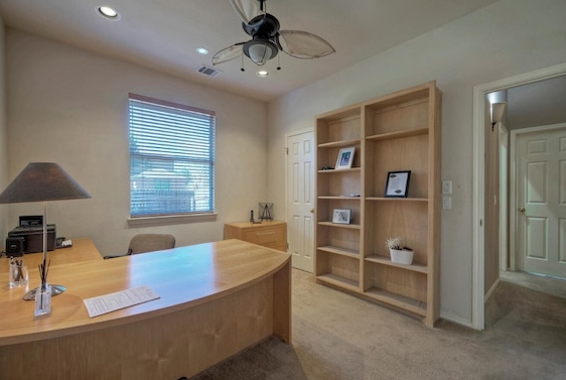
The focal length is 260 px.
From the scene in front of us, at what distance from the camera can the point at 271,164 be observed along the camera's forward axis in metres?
4.70

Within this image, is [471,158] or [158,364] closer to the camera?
[158,364]

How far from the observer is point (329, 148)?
11.8 feet

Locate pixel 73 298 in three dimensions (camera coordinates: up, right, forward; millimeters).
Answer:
(-510, -990, 1207)

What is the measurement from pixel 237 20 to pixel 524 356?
12.0 ft

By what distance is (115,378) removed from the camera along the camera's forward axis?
1.34m

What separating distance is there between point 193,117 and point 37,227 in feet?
7.54

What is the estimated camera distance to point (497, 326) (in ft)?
7.98

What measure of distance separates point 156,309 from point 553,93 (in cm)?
457

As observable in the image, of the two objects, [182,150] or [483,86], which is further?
[182,150]

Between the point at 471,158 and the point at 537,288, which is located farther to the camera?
the point at 537,288

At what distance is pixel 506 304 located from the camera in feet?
9.47

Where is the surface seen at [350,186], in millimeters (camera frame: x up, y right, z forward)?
(46, 893, 3385)

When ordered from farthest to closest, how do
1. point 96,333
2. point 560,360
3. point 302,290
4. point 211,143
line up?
point 211,143 → point 302,290 → point 560,360 → point 96,333

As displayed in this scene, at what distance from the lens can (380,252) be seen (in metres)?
3.06

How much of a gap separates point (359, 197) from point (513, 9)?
2.12m

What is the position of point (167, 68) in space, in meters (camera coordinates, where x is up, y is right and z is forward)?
(1.63, -1.54, 3.34)

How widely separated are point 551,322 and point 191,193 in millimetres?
4354

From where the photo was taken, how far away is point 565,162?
142 inches

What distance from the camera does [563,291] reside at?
3.22 metres

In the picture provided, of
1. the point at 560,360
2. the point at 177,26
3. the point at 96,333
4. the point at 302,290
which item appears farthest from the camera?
the point at 302,290

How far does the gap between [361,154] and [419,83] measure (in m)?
0.95

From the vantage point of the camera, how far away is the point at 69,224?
2902 millimetres
